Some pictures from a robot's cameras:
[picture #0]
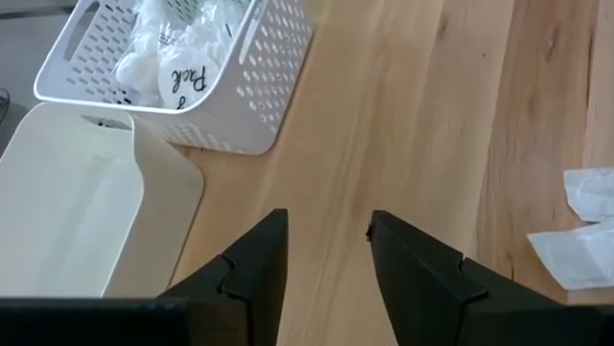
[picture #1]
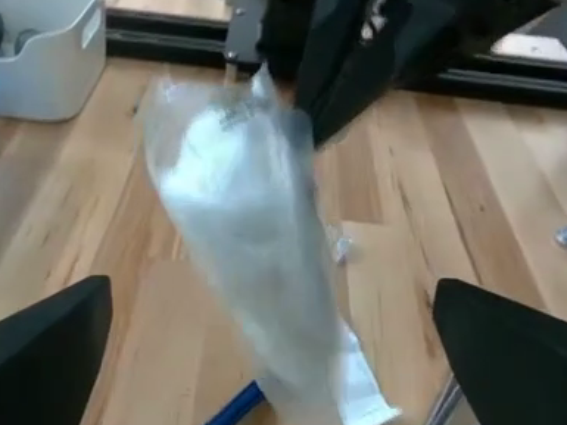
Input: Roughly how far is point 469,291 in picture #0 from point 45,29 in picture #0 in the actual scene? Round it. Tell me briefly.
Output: Straight line: 332 cm.
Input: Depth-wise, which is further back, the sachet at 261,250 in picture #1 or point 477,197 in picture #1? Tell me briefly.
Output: Looks like point 477,197 in picture #1.
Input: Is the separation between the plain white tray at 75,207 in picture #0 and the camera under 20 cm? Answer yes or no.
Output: no
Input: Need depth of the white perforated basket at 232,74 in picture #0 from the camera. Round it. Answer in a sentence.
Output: It's roughly 20 cm from the lens.
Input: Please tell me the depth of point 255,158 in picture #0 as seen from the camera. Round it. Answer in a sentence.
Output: I'd estimate 27 cm.
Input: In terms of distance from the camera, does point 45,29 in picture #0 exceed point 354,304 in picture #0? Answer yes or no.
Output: yes
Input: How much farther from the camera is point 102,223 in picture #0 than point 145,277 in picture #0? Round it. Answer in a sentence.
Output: I'd say 7 cm.
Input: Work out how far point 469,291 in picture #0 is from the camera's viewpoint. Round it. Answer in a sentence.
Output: The camera is 6 cm from point 469,291 in picture #0.
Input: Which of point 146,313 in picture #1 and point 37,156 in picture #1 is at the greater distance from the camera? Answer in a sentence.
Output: Point 37,156 in picture #1 is deeper.
